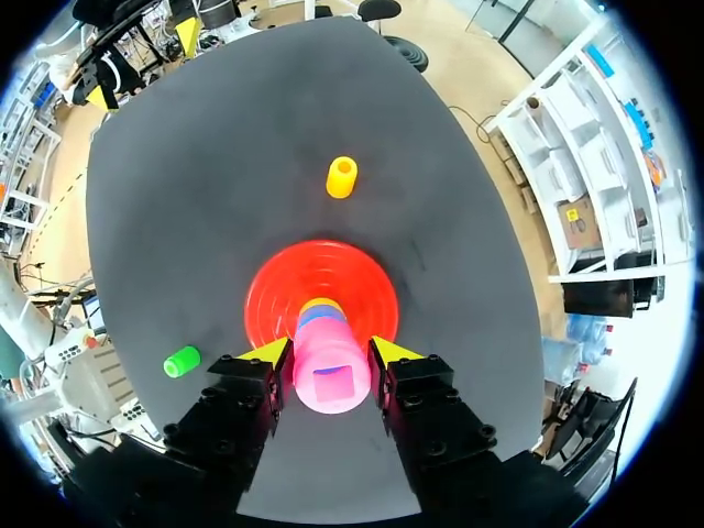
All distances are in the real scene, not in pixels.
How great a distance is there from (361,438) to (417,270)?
236mm

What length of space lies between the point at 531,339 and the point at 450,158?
32.0cm

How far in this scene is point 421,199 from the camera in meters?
0.28

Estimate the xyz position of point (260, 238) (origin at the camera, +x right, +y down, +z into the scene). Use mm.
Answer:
(-92, -22, 260)

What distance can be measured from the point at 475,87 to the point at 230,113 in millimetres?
1803

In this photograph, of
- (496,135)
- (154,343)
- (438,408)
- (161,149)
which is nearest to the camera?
(438,408)

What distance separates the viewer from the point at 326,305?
195mm

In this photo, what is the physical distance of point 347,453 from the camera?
23.5 cm

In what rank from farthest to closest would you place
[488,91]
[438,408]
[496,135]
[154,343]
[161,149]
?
[488,91], [496,135], [161,149], [154,343], [438,408]

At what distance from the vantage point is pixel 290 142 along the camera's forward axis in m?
0.27

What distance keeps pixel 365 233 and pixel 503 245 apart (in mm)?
209

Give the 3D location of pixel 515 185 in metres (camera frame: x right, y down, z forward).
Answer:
(1.093, -0.446, 1.088)

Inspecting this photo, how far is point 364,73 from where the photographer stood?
0.29m

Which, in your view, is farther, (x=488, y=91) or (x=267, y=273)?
(x=488, y=91)

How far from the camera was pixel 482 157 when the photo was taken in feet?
3.57

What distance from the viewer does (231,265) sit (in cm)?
25.4

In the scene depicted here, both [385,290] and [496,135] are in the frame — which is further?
[496,135]

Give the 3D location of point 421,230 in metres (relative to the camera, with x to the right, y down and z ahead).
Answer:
(0.101, -0.033, 0.272)

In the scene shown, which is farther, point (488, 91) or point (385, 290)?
point (488, 91)

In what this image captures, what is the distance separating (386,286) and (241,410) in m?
0.20

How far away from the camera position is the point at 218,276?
25.2 centimetres

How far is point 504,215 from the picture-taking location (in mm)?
283

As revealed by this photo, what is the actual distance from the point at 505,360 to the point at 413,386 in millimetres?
318
